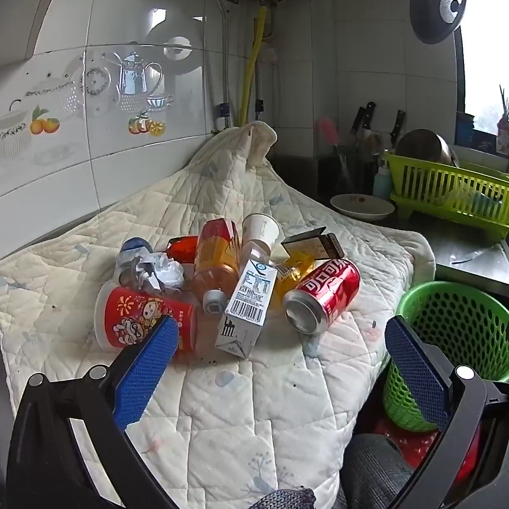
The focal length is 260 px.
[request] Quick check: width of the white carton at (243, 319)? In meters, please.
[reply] About 0.041 meters.
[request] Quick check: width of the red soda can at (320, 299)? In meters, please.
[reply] About 0.064 meters.
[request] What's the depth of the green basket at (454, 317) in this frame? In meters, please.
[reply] Roughly 0.454 meters.
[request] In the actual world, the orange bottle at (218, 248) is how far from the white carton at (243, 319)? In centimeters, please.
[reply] Just about 13.9 centimeters.
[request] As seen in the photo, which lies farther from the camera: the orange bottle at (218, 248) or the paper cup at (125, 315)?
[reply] Probably the orange bottle.
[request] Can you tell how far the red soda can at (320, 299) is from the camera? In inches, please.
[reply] I'd say 11.1 inches.
